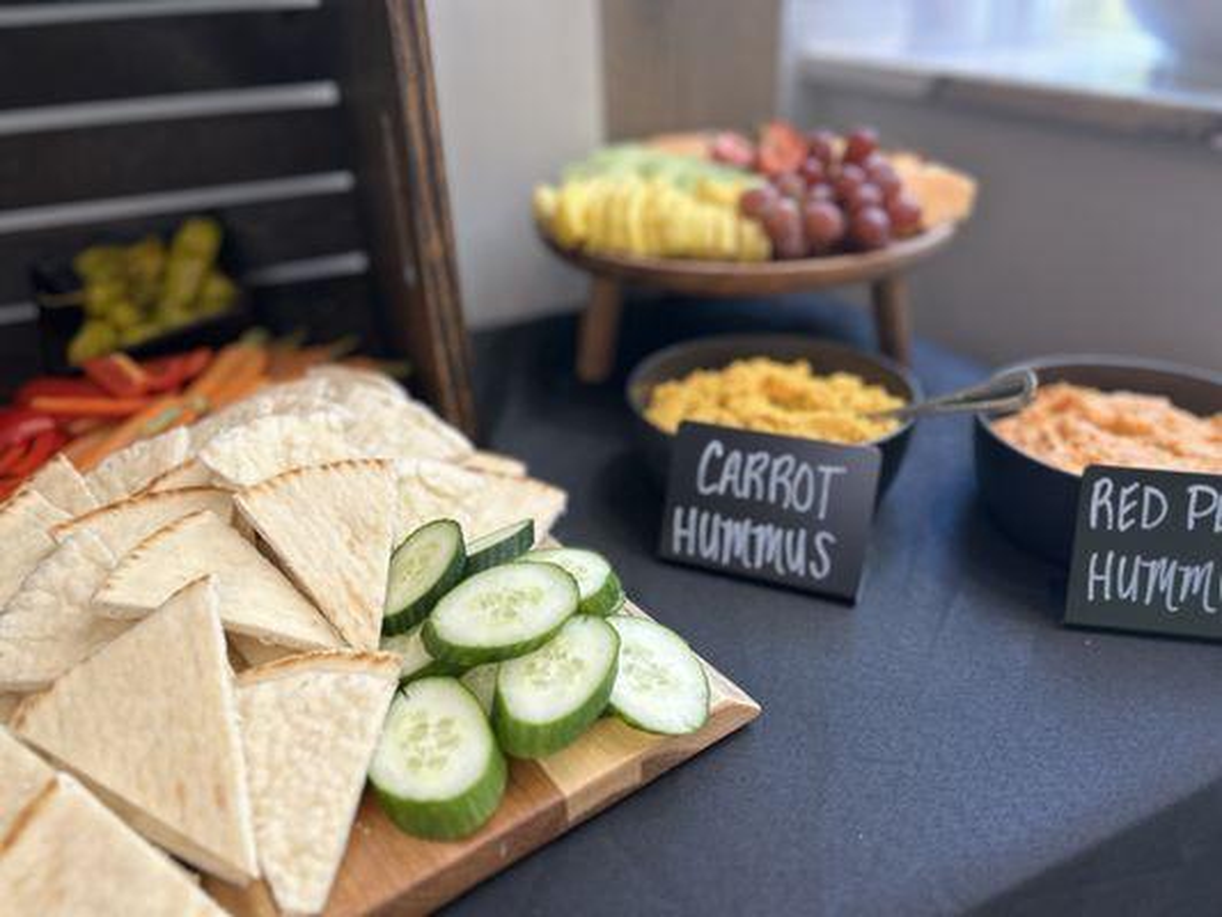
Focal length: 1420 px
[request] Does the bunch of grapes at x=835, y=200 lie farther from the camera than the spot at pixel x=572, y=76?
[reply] no
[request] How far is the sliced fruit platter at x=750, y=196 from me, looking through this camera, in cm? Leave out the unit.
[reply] 102.0
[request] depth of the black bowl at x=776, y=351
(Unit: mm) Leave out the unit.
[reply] 1000
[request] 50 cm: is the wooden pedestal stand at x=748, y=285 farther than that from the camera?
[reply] yes
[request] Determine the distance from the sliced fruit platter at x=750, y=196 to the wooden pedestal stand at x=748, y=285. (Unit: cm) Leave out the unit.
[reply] 7.3
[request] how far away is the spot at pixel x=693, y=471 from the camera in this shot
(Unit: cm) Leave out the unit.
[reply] 86.4
